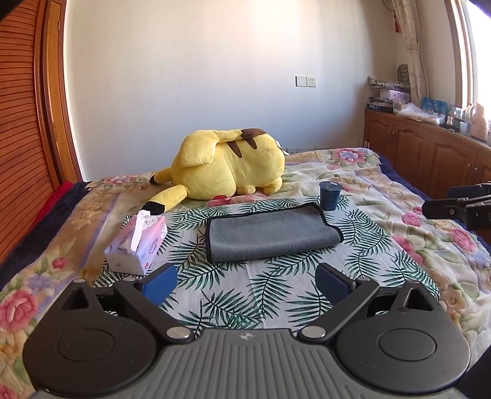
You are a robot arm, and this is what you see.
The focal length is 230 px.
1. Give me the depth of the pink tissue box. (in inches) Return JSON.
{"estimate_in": 16.2}
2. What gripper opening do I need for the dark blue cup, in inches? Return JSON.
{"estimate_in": 2.3}
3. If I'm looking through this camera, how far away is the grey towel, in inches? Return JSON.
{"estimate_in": 20.3}
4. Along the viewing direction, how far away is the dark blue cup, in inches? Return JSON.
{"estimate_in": 23.6}
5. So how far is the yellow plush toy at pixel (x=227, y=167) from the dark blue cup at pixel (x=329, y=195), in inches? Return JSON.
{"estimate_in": 13.1}
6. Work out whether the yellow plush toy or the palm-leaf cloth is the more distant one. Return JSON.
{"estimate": "yellow plush toy"}
